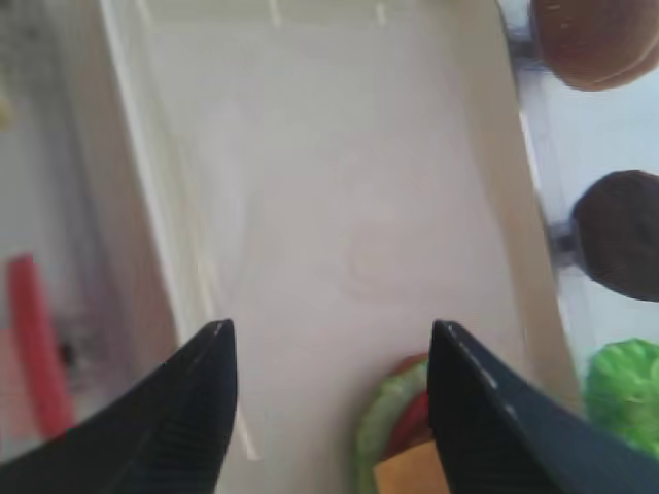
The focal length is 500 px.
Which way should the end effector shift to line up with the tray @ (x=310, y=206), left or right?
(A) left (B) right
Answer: A
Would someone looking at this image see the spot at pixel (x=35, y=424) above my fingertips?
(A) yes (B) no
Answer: B
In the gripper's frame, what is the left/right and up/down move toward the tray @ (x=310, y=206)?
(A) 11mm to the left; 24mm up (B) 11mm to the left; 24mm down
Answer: B
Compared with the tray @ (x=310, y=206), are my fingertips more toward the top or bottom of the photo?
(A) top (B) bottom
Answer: B
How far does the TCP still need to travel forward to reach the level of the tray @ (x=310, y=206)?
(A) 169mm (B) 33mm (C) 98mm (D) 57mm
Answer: A
